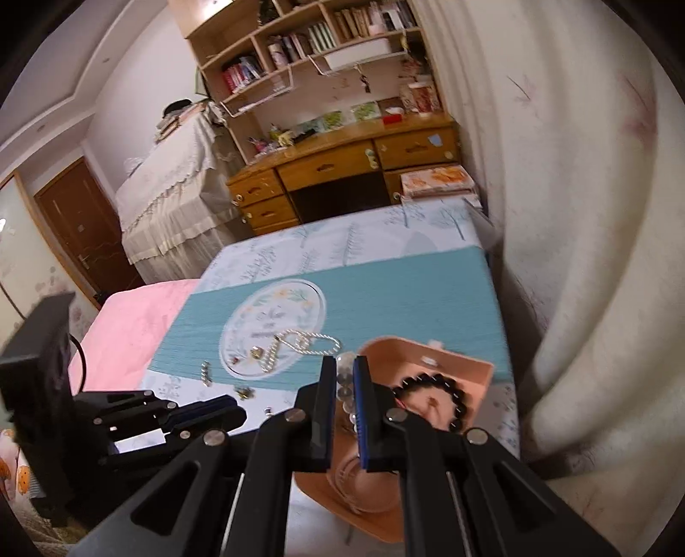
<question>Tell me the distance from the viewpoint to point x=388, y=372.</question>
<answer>around 28.3 centimetres</answer>
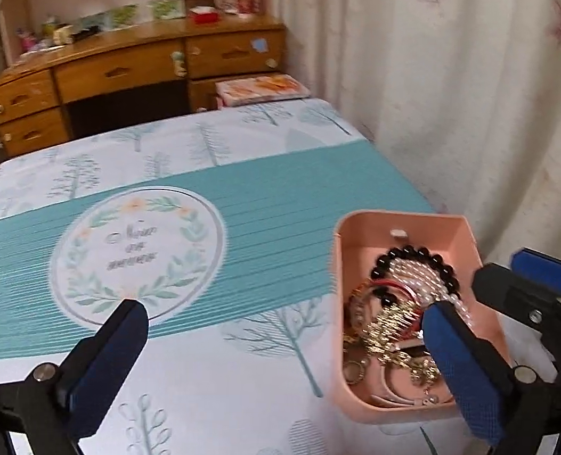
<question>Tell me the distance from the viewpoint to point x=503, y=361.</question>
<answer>around 6.9 centimetres</answer>
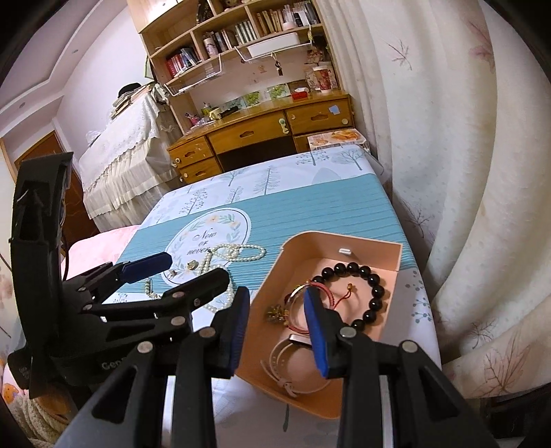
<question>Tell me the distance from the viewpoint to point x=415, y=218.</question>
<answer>around 41.3 centimetres</answer>
